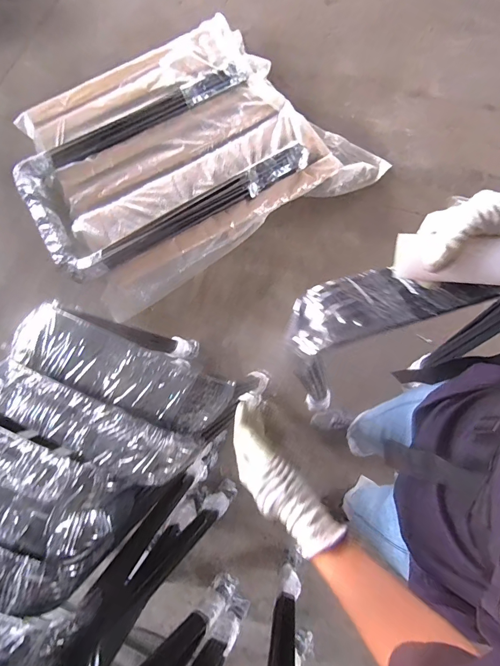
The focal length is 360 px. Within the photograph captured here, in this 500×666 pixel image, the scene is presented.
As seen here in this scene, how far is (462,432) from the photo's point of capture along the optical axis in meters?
0.340

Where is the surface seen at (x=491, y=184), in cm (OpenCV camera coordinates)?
(106.0, -65.2, 157.7)

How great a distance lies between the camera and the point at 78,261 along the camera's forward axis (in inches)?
52.71

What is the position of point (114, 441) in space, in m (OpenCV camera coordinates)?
(-0.190, 0.153, 0.504)

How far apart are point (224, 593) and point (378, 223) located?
147.1 cm

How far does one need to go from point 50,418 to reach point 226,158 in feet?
4.226

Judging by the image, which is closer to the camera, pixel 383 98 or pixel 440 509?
pixel 440 509

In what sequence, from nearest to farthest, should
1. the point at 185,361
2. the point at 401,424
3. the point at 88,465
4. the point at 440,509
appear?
the point at 440,509
the point at 88,465
the point at 401,424
the point at 185,361

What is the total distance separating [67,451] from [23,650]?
0.239 m

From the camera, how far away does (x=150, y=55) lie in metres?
1.634

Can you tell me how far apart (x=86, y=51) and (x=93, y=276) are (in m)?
1.429

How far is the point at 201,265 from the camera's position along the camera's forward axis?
1.503 meters

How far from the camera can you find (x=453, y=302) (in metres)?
0.360

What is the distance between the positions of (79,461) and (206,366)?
0.900m

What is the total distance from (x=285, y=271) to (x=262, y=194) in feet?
1.027

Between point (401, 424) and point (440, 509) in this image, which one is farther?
point (401, 424)

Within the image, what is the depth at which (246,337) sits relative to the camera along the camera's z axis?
140.1cm

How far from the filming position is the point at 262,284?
57.80 inches

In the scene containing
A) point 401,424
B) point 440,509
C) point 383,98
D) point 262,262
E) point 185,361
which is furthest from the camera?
point 383,98

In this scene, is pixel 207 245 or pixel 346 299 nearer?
pixel 346 299

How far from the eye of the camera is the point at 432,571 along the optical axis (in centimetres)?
36.0

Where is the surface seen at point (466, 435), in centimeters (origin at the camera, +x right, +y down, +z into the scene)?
(20.3, 9.6, 33.3)

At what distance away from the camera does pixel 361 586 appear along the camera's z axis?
326mm
